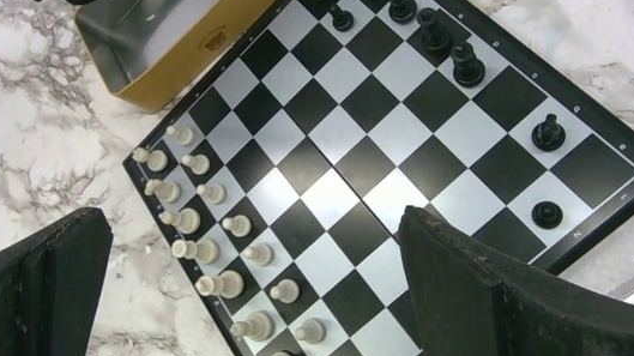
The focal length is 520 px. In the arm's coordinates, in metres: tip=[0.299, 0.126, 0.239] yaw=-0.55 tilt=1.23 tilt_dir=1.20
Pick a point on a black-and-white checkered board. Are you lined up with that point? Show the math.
Black-and-white checkered board: at (346, 136)
Where the gripper would land if lowered straight down: (420, 273)
Offset right in the image ≈ -0.037 m
Offset up in the image ≈ 0.095 m
Image right, in the arm's axes = (cos(yaw), sin(yaw)) = (cos(-0.55), sin(-0.55)) = (0.853, -0.523)
Image up, in the arm's axes = (-sin(yaw), cos(yaw)) = (0.523, 0.853)
Move = offset right × image right + offset up × image up = -0.037 × (0.853, -0.523) + 0.095 × (0.523, 0.853) = (0.018, 0.100) m
Goal = tip + move = (0.299, 0.126) + (0.018, 0.100) = (0.317, 0.226) m
Length of the move = √(0.018² + 0.100²) = 0.102 m
Lined up (within 0.02 m)? 0.102 ≥ 0.02, so no
